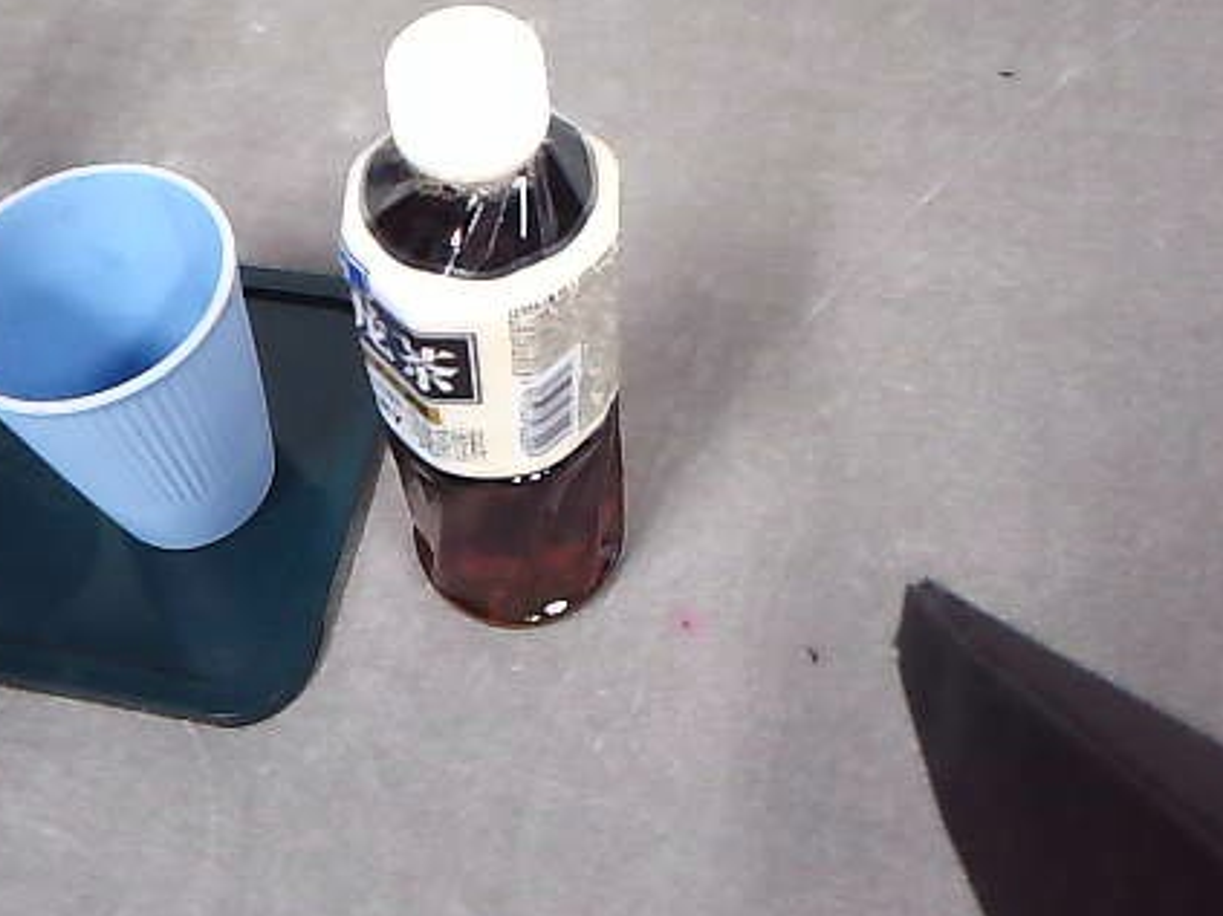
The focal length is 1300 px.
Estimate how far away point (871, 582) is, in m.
0.393
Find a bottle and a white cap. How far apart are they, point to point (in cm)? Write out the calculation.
Bottle: at (481, 212), depth ~ 25.7 cm
White cap: at (466, 73), depth ~ 24.8 cm
Offset in the image plane ~ 2.6 cm
Depth offset = 25.7 - 24.8 = 0.9 cm
Distance = sqrt(offset in the image plane**2 + depth offset**2) = sqrt(2.6**2 + 0.9**2) = 2.8 cm
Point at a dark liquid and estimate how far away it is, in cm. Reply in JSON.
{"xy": [518, 550], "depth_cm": 35.4}
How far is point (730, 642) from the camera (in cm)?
38.7
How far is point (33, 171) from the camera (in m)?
0.522
